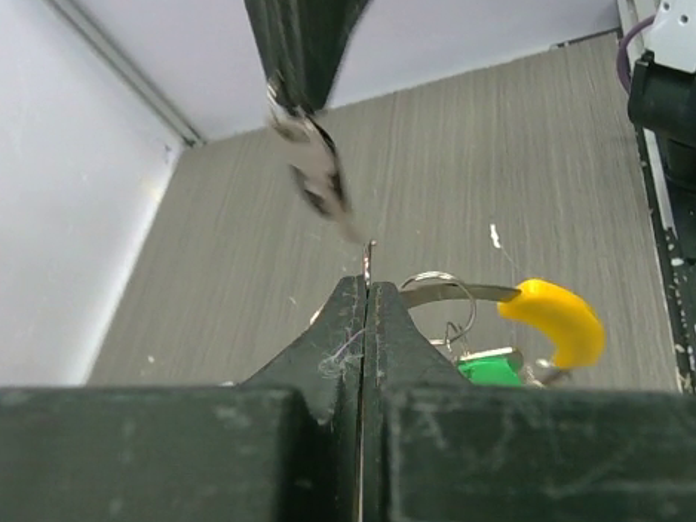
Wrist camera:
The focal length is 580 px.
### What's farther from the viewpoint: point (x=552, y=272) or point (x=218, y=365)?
point (x=218, y=365)

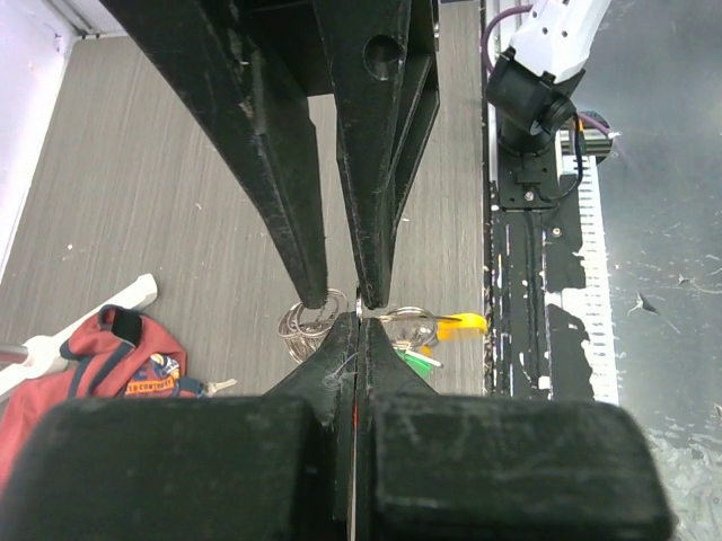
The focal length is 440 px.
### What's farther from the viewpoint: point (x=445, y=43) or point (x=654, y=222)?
point (x=445, y=43)

